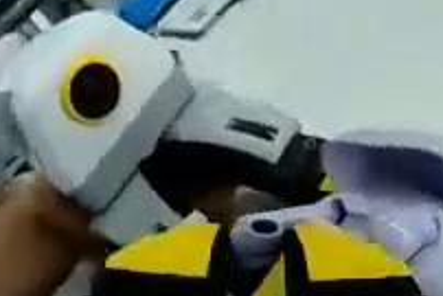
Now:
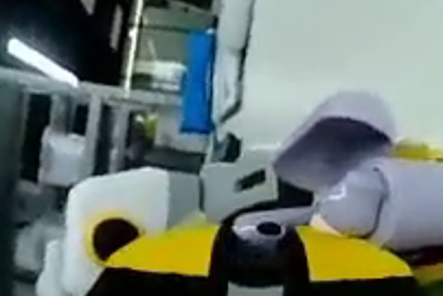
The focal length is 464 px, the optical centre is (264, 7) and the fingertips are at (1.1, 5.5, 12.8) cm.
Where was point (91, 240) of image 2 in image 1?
[70, 79]
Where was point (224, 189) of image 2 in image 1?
[218, 120]
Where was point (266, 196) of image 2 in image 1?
[265, 153]
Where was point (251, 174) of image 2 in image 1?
[250, 121]
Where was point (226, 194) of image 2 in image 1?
[218, 126]
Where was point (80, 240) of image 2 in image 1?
[57, 73]
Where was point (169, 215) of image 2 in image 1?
[149, 100]
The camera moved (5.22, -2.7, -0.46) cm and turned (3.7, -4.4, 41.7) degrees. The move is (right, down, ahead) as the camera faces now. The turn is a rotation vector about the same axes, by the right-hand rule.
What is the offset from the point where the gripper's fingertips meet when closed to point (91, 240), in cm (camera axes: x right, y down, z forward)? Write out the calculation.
In image 1: (70, 79)
Lens distortion: too large to triangulate
Depth ≈ 16.7 cm
Right of the camera ≈ -7.3 cm
Down from the camera ≈ 9.7 cm
Offset = (right, down, depth) − fingertips = (-7.3, 9.7, 16.7) − (1.1, 5.5, 12.8) = (-8.4, 4.2, 3.9) cm
Would the fingertips close on that exact spot? no
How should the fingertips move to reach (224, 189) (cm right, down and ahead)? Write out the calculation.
In image 1: (218, 120)
Lens distortion: large, but it has little effect on this depth
Corrected for the turn = (218, 120) rotated by (-3.7, 4.4, -41.7) degrees = (349, 140)
Parallax in x = 349 − 224 = 125 px
Pixels from centre = 349 − 264 = 85 px
Depth = (focal length × move right − pixels from centre × move ahead) / parallax = (464 × 5.22 − 85 × (-0.46)) / 125 = (2422.08 − (-39.1)) / 125 = 2461.18 / 125 = 19.7 cm
Right of the camera ≈ -1.8 cm
Down from the camera ≈ 8.2 cm
Offset = (right, down, depth) − fingertips = (-1.8, 8.2, 19.7) − (1.1, 5.5, 12.8) = (-2.9, 2.7, 6.9) cm
Would the fingertips close on that exact spot? no
